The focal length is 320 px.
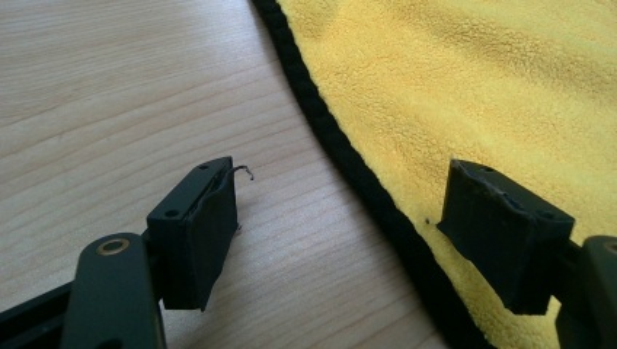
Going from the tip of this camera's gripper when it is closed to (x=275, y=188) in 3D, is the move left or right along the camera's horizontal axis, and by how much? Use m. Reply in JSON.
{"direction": "left", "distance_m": 0.022}

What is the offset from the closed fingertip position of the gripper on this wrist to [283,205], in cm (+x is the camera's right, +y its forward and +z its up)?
(-1.9, 0.1, -0.9)

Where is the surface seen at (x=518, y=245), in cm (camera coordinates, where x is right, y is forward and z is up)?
(4.4, 6.6, -1.5)

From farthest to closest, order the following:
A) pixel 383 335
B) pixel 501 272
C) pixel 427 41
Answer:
pixel 427 41 → pixel 383 335 → pixel 501 272

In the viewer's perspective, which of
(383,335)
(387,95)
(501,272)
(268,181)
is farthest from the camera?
(387,95)

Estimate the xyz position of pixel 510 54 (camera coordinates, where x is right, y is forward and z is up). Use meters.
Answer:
(0.101, 0.157, 0.060)

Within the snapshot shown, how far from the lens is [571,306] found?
0.06 metres

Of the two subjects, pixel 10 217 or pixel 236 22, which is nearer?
pixel 10 217

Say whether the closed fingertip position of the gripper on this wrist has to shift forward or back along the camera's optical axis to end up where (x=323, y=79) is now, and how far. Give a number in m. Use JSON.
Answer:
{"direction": "forward", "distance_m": 0.031}

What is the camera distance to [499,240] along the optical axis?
7.2 centimetres

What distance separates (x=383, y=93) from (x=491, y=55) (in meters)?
0.07

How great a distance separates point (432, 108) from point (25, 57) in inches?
6.96

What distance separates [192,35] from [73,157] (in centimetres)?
7.6

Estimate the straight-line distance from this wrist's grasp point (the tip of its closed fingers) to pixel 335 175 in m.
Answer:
0.009

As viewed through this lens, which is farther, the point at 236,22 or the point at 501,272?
the point at 236,22

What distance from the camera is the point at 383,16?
0.542ft

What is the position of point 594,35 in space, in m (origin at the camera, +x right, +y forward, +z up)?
(0.154, 0.169, 0.075)

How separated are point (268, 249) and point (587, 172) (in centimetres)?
12.1

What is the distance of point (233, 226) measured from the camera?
0.337ft

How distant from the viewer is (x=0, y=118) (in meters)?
0.12

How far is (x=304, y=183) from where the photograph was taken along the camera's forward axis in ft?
0.39

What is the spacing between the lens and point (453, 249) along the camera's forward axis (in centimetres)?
9.2

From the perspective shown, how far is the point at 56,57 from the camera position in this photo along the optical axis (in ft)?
0.45

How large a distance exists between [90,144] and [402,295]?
0.407 feet

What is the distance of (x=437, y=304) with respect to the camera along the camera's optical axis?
8.9 centimetres

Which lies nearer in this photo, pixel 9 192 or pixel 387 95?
pixel 9 192

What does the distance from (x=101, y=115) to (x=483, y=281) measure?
14.6cm
